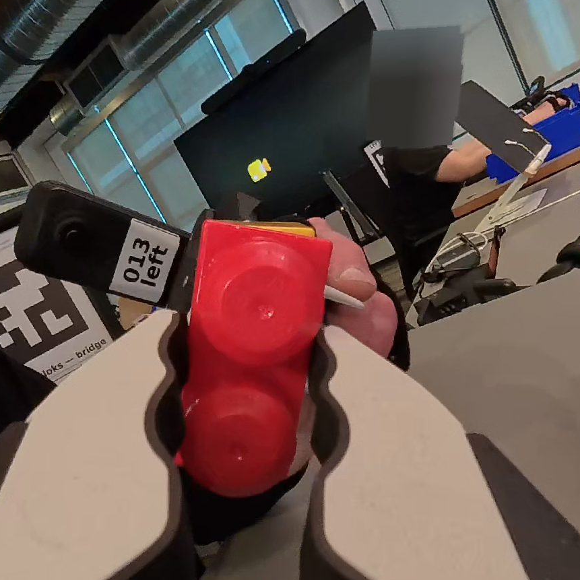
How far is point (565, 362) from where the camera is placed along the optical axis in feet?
1.551

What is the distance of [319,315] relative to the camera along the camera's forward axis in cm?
12.0

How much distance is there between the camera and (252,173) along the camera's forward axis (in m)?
4.301

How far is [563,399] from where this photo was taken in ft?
1.374

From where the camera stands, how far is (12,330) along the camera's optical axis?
2.734 feet

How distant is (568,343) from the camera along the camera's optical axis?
0.500 m

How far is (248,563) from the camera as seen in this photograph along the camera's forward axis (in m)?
0.400

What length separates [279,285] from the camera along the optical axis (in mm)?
116

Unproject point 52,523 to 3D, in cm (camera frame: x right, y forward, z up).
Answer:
(-3.3, 7.0, -3.3)

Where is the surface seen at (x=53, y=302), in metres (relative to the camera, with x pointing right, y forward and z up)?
(-0.390, 0.865, -0.027)

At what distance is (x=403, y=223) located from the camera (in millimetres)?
2425

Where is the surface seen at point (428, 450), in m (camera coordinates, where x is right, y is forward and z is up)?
(0.023, 0.089, -0.027)
